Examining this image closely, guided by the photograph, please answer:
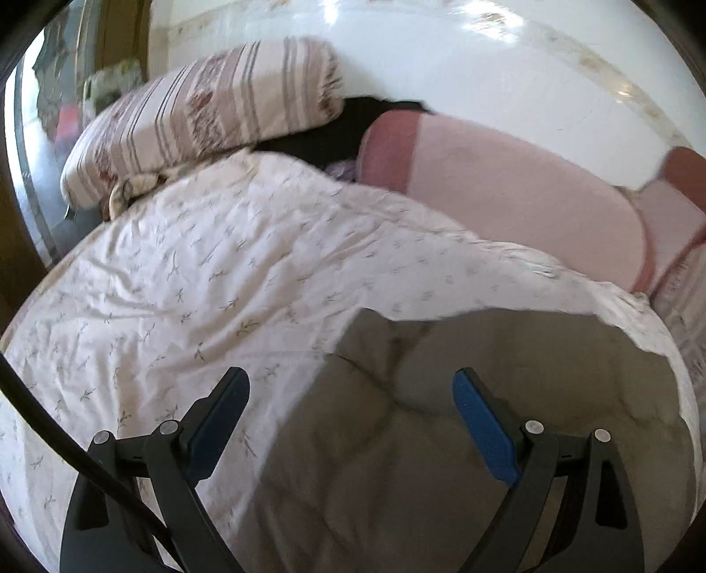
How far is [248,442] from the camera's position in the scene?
18.2 cm

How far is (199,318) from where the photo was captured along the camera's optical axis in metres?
0.259

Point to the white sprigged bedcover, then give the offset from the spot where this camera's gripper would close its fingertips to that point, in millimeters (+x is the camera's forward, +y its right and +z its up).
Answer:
(199, 273), offset (182, -197, 62)

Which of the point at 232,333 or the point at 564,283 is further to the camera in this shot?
the point at 564,283

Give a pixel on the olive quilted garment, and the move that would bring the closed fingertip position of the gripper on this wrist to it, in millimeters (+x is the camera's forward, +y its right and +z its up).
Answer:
(441,441), offset (-1, 50, -46)

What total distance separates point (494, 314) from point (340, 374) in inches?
4.63

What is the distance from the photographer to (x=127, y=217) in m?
0.393

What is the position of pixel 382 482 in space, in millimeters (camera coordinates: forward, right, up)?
(115, 16, -96)

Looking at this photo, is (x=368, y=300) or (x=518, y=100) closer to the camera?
(x=368, y=300)

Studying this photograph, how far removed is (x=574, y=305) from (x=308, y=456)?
47.4cm

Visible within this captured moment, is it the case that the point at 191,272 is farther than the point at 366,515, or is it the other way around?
the point at 191,272

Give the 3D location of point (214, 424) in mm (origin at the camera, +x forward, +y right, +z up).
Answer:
(75, -45, -43)

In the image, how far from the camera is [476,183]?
0.424m

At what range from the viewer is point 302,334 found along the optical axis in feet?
0.885

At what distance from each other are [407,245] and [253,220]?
0.249 m

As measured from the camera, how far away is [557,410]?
120 mm

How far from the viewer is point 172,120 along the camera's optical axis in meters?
0.369

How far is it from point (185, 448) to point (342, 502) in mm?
88

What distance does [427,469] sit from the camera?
0.383ft
